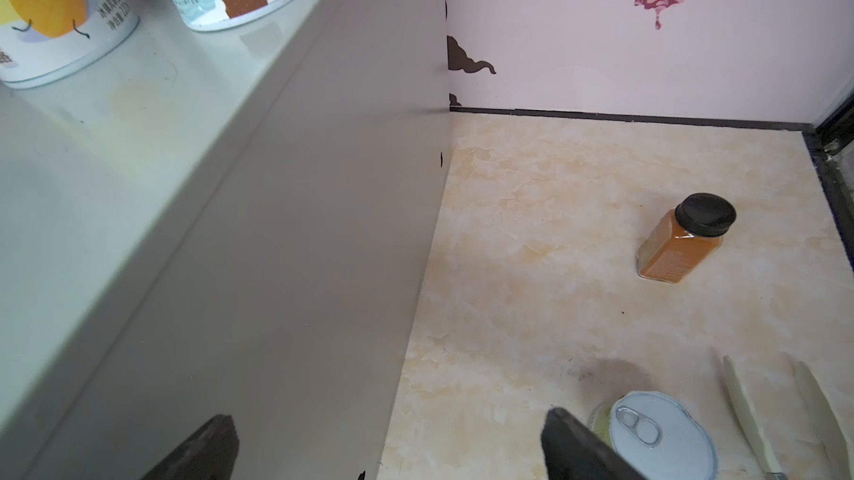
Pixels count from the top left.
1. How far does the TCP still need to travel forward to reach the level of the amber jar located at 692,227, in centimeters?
roughly 22.4 cm
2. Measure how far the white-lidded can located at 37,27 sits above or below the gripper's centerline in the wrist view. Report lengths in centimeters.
up: 10.6 cm
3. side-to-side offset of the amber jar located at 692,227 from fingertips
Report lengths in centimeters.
right: 30.5 cm
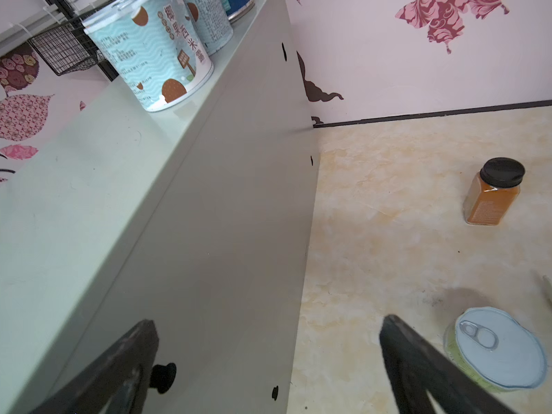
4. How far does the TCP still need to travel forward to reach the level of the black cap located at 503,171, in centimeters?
roughly 23.1 cm
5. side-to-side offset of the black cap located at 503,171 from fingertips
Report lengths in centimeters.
right: 32.5 cm
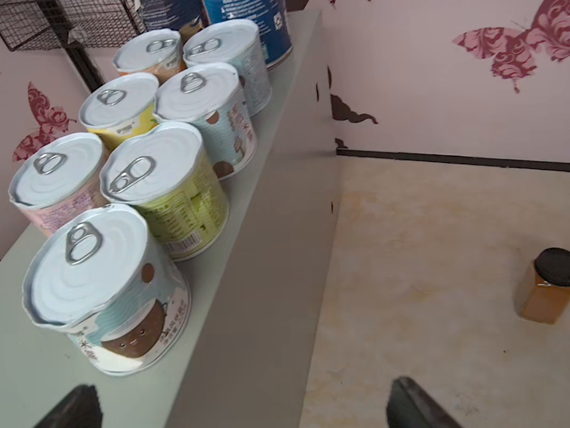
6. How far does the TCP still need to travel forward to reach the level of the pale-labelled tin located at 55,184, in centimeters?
roughly 17.4 cm
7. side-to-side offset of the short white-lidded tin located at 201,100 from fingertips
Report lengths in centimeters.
left: 2.8 cm
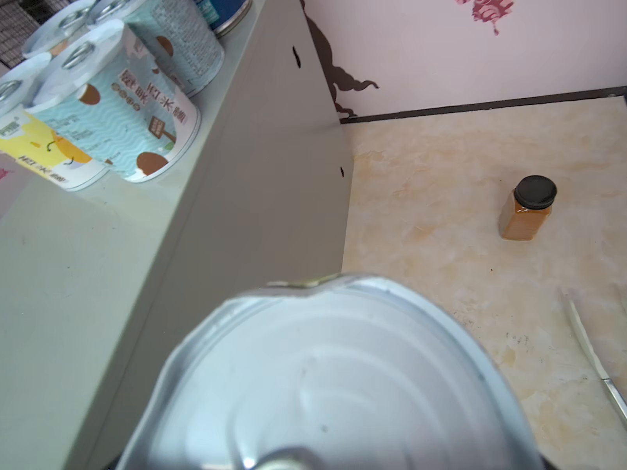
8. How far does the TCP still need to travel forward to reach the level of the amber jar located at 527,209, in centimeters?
roughly 25.4 cm
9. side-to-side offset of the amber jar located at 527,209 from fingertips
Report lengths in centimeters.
right: 26.9 cm
